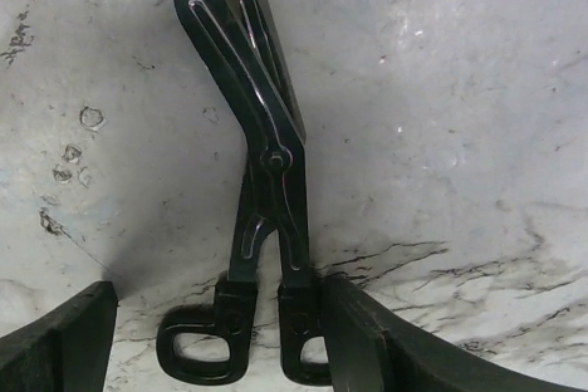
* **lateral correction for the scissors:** right by 0.4cm
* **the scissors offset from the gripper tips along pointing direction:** 1.6cm
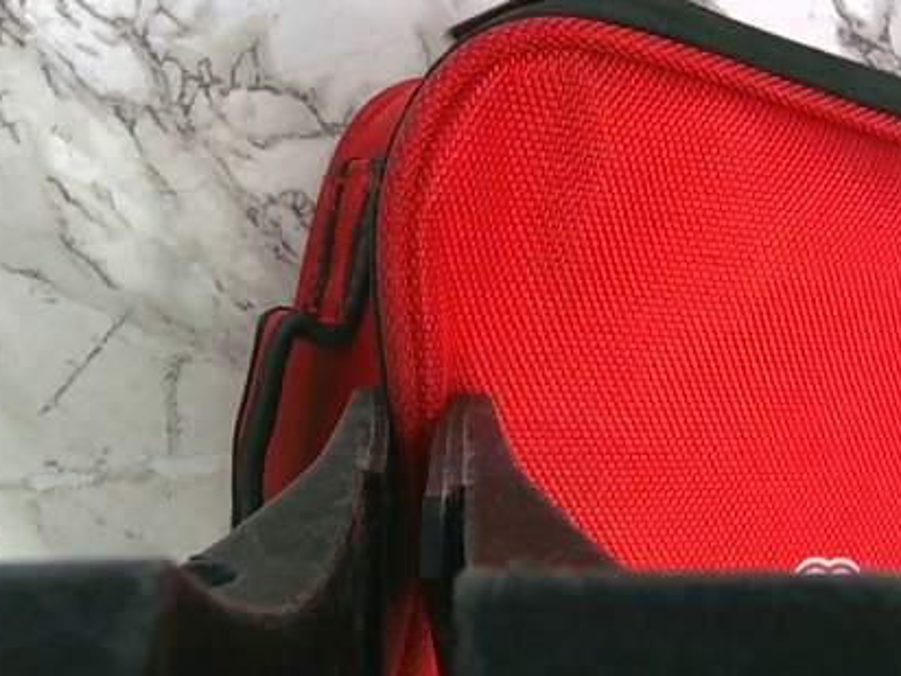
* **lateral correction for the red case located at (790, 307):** right by 7.1cm
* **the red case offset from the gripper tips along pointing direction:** 2.3cm
